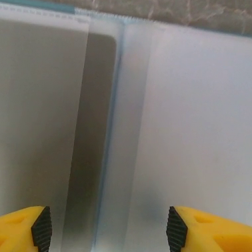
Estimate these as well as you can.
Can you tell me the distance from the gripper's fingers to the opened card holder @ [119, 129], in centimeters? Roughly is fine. 3 cm.
